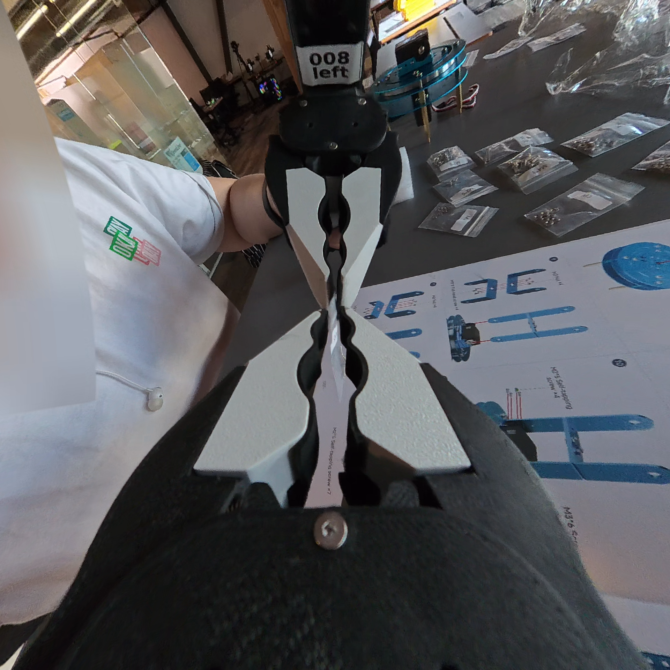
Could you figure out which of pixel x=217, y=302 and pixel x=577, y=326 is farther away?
pixel x=217, y=302
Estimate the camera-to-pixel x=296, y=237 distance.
around 7 inches
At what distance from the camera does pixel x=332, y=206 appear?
around 9 inches
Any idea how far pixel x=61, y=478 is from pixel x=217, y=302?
around 8 inches
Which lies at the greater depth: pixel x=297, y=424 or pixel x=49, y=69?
pixel x=49, y=69
